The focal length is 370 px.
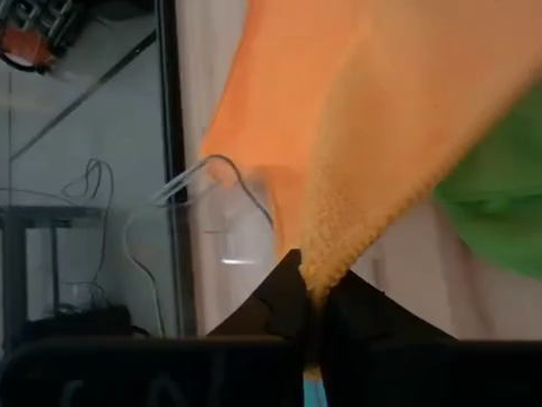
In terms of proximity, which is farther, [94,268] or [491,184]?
[94,268]

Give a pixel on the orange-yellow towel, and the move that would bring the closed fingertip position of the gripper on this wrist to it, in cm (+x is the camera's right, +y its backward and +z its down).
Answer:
(320, 262), offset (-0.1, 2.0, -0.6)

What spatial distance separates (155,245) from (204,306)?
1.747m

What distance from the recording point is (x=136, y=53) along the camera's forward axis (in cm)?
231.8

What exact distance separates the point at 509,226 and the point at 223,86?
12.78 inches

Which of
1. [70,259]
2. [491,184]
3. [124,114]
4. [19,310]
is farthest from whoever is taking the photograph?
[70,259]

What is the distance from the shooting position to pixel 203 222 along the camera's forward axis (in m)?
0.439

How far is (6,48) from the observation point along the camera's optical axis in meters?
2.942

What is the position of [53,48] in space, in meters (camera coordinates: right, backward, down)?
(-1.743, -2.961, -1.245)

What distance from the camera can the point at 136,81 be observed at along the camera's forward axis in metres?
2.298

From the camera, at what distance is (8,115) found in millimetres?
3953

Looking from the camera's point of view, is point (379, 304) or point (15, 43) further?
point (15, 43)

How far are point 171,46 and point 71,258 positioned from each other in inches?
108.67

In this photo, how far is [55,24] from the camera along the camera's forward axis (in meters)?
2.695

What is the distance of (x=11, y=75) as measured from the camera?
3.835m

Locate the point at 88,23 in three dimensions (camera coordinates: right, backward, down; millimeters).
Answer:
(-1348, -2727, -1332)

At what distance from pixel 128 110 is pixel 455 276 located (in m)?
2.438

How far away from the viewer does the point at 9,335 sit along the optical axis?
1.966 metres
